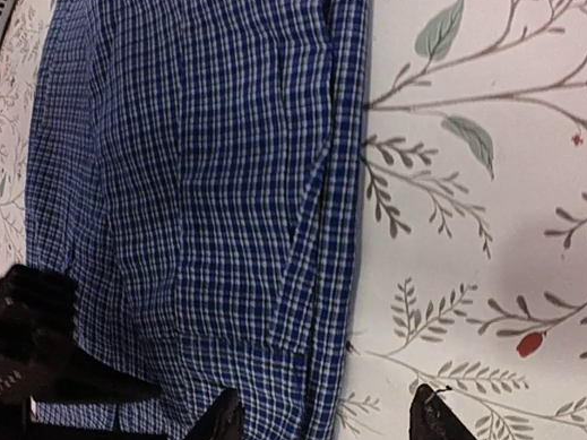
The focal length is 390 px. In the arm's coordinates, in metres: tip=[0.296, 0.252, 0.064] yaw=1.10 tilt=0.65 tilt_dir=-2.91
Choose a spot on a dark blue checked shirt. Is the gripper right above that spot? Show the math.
Dark blue checked shirt: at (197, 130)
Going straight down, the gripper lands at: (388, 344)
Offset right in the image ≈ -0.085 m
Offset up in the image ≈ 0.092 m
Image right, in the arm's axes = (cos(yaw), sin(yaw)) = (cos(1.10), sin(1.10)) = (0.454, 0.891)
Image up, in the arm's axes = (-sin(yaw), cos(yaw)) = (-0.891, 0.454)
Move = offset right × image right + offset up × image up = -0.085 × (0.454, 0.891) + 0.092 × (-0.891, 0.454) = (-0.121, -0.034) m
Target = tip + move = (0.296, 0.252) + (-0.121, -0.034) = (0.175, 0.218) m
Length of the move = √((-0.121)² + (-0.034)²) = 0.126 m
Lined up (within 0.02 m)? 0.126 ≥ 0.02, so no
